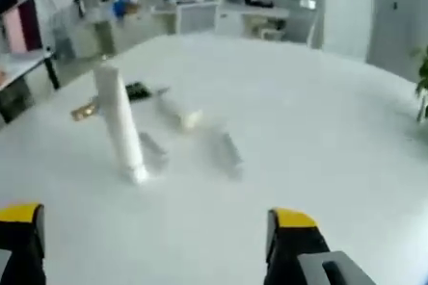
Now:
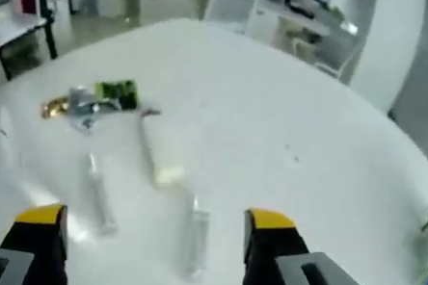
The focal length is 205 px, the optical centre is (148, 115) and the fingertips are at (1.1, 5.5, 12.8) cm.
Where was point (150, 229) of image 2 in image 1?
[192, 156]
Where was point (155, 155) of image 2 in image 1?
[178, 110]
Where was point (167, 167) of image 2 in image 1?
[190, 113]
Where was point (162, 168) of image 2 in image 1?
[187, 115]
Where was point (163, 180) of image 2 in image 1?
[189, 125]
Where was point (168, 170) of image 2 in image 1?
[191, 115]
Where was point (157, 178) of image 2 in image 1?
[185, 124]
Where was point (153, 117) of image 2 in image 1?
[167, 93]
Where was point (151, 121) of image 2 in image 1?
[166, 95]
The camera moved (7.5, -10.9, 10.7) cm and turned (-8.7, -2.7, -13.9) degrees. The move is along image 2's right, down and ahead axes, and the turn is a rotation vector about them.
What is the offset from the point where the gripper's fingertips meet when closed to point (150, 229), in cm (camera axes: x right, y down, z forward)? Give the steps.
Match in image 1: (192, 156)
Lens distortion: too large to triangulate
Depth ≈ 23.4 cm
Right of the camera ≈ 0.3 cm
Down from the camera ≈ 14.7 cm
From the fingertips = (right, down, depth) − fingertips = (0.3, 14.7, 23.4) − (1.1, 5.5, 12.8) = (-0.8, 9.2, 10.6) cm
Would closing now pinch that exact spot? no
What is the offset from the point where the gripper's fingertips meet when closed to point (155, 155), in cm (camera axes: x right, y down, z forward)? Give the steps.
Match in image 1: (178, 110)
Lens distortion: small
Corrected for the turn = (178, 110) rotated by (8.7, 2.7, 13.9) degrees = (192, 87)
Disparity in y = 87 − 155 = -68 px
Pixels from centre = 87 − 115 = -28 px
Depth = (focal length × move down − pixels from centre × move ahead) / disparity = (205 × (-10.9) − (-28) × 10.7) / (-68) = (-2234.5 − (-299.6)) / (-68) = -1934.9 / (-68) = 28.5 cm
Right of the camera = (x − centre x) × depth / focal length = (155 − 148) × 28.5 / 205 = 1.0 cm
Down from the camera = (y − centre y) × depth / focal length = (155 − 115) × 28.5 / 205 = 5.6 cm
From the fingertips = (right, down, depth) − fingertips = (1.0, 5.6, 28.5) − (1.1, 5.5, 12.8) = (-0.1, 0.1, 15.7) cm
Would closing now pinch that exact spot? no
